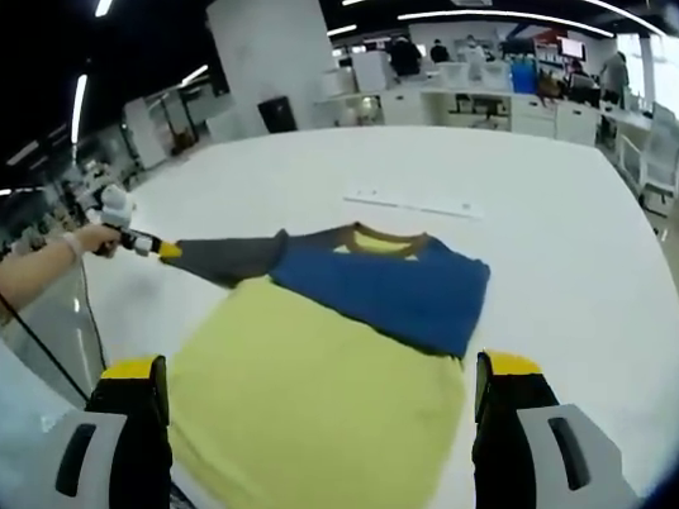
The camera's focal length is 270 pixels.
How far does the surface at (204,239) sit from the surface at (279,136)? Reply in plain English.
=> The 3D distance between the surface at (279,136) and the surface at (204,239) comes to 38.1 in.
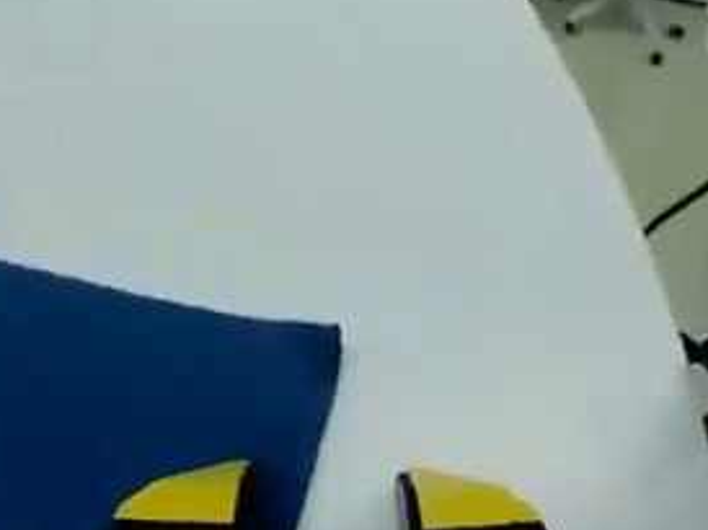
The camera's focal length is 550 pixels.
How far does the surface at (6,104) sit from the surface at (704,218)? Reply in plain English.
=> The 3D distance between the surface at (704,218) and the surface at (6,104) comes to 56.4 in.
